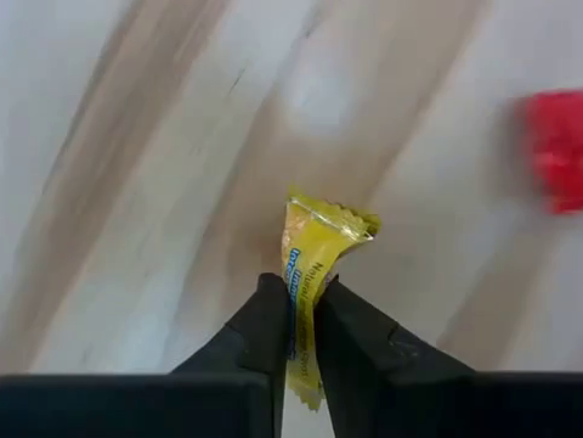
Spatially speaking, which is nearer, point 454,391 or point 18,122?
point 454,391

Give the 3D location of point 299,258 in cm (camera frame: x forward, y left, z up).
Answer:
(9.6, -0.2, -1.0)

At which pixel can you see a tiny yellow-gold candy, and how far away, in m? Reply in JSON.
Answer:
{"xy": [316, 248], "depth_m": 0.094}

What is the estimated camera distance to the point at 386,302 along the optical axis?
133 millimetres

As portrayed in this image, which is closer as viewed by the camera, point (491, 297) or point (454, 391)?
point (454, 391)

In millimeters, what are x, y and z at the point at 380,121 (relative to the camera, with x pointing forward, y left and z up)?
(118, -26, 29)

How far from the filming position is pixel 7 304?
0.114 metres

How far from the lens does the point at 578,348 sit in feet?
0.491

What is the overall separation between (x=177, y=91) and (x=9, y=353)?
9.7 centimetres

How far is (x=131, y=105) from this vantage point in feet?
0.349

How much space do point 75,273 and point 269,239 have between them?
0.196 ft

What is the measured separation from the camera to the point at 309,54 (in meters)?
0.111

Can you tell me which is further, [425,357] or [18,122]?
[18,122]

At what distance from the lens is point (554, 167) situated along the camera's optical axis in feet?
0.372

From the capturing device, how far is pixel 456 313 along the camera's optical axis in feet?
0.453

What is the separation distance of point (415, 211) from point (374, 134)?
28 mm

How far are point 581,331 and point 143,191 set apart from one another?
0.522ft

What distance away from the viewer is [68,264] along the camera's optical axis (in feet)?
0.373

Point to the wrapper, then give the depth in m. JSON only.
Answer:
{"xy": [300, 292], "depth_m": 0.094}
